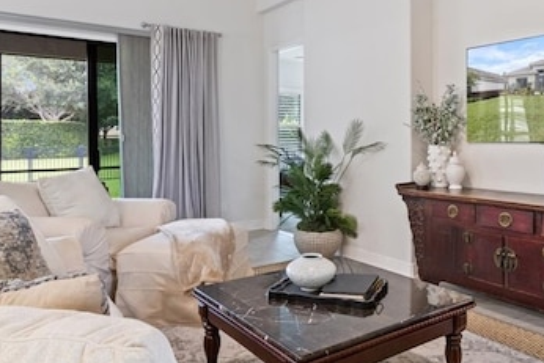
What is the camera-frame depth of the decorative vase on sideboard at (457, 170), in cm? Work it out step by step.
Opposite edges: (453, 150), (458, 191)
Actual span across the line of sight ~ 31.2 cm
Span in pixels = sqrt((458 - 453)**2 + (191 - 150)**2) = 41 px
Focal length ~ 480 px
Depth = focal length * actual span / span in pixels = 480 * 31.2 / 41 = 365.3 cm
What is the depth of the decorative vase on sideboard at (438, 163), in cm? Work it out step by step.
Opposite edges: (440, 145), (435, 187)
Actual span across the line of sight ~ 33.7 cm
Span in pixels = sqrt((440 - 435)**2 + (187 - 145)**2) = 42 px
Depth = focal length * actual span / span in pixels = 480 * 33.7 / 42 = 385.1 cm
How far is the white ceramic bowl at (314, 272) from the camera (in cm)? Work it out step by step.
Opposite edges: (285, 271), (336, 271)
Actual span across the line of sight ~ 22.0 cm
Span in pixels = 336 - 285 = 51 px
Depth = focal length * actual span / span in pixels = 480 * 22.0 / 51 = 207.1 cm
